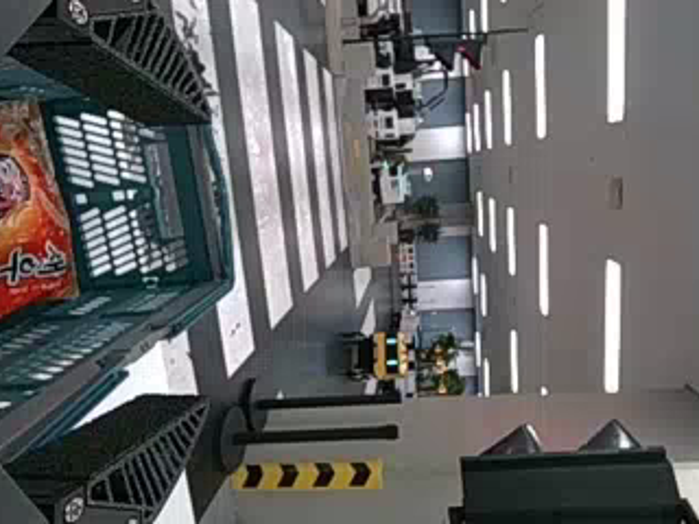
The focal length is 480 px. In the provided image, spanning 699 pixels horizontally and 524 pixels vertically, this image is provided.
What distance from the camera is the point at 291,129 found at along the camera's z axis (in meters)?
4.051

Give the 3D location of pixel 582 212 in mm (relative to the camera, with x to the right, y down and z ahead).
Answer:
(2360, -500, 4625)

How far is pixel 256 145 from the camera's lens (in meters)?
3.204

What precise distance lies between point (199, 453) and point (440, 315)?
10.129m

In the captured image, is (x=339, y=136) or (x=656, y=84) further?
(x=339, y=136)

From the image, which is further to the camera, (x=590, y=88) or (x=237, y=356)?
(x=590, y=88)

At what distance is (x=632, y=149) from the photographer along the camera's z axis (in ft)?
11.202

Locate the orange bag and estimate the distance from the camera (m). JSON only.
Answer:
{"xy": [27, 215], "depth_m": 0.365}

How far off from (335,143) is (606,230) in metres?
3.411

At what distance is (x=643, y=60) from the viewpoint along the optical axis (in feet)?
10.362

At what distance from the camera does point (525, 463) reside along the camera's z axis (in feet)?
5.299

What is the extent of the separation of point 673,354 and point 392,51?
284.12 inches

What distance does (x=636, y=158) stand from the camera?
11.049 ft

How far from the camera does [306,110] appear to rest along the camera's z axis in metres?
4.605

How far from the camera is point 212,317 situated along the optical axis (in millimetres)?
2453

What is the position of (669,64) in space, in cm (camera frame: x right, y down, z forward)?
(203.2, -126.1, 283.0)

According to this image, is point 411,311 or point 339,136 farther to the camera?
point 411,311

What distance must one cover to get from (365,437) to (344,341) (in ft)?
11.477
